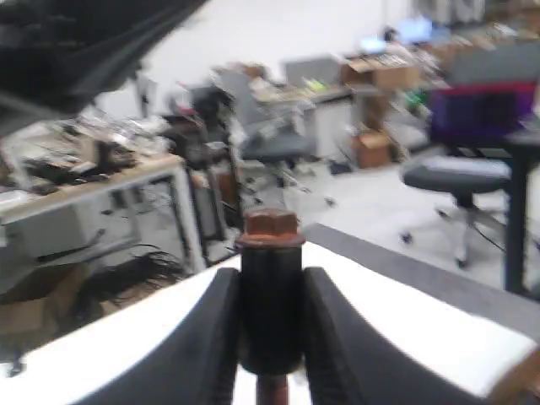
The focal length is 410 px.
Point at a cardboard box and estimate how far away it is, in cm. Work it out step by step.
Position in the image: (369, 145)
Edge pixels: (368, 131), (377, 166)
Apparent span = sqrt((377 - 368)**2 + (166 - 131)**2) = 36 px
Real span ~ 30.7 cm
Distance from the camera = focal length * real span / apparent span = 410 * 30.7 / 36 = 349.6 cm
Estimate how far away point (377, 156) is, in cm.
337.1
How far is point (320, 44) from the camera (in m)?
4.624
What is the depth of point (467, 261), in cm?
187.7
